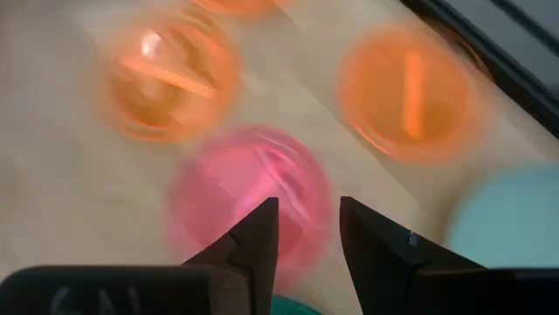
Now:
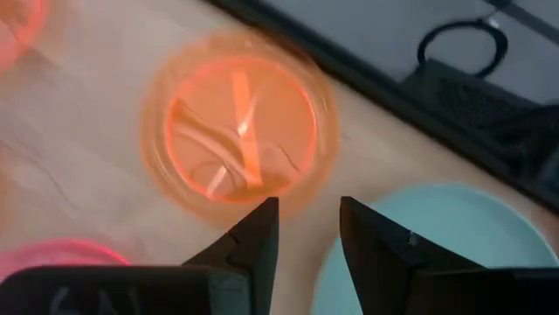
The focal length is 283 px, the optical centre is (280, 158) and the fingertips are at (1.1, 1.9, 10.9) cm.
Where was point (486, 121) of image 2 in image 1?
out of view
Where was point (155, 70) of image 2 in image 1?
[353, 38]
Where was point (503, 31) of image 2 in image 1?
out of view
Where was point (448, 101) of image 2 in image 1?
out of view
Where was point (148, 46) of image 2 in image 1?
[351, 21]
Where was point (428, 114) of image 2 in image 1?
out of view
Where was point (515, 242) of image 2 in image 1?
out of view
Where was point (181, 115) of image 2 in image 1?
[367, 72]
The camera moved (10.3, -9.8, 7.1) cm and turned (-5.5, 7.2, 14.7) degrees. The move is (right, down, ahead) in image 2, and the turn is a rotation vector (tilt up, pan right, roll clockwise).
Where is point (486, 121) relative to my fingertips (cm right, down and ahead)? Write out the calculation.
In image 1: out of view, so can't triangulate
Estimated depth ≈ 22.4 cm
Right of the camera ≈ 16.5 cm
Down from the camera ≈ -3.0 cm
Offset = (right, down, depth) − fingertips = (16.5, -3.0, 22.4) − (1.1, 1.9, 10.9) = (15.4, -4.9, 11.5) cm
Between the fingers? no
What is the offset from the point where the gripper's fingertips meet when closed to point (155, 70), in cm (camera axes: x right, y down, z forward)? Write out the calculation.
In image 1: (353, 38)
Lens distortion: small
With the camera's turn undone = (353, 38) rotated by (5.5, -7.2, -14.7) degrees = (282, -4)
Shift in x = 282 − 155 = 127 px
Pixels from centre = 282 − 280 = 2 px
Depth = (focal length × move right − pixels from centre × move ahead) / shift = (283 × 10.3 − 2 × 7.1) / 127 = (2914.9 − 14.2) / 127 = 2900.7 / 127 = 22.8 cm
Right of the camera = (x − centre x) × depth / focal length = (155 − 280) × 22.8 / 283 = -10.1 cm
Down from the camera = (y − centre y) × depth / focal length = (70 − 158) × 22.8 / 283 = -7.1 cm
Offset = (right, down, depth) − fingertips = (-10.1, -7.1, 22.8) − (1.1, 1.9, 10.9) = (-11.2, -9.0, 11.9) cm
Between the fingers? no
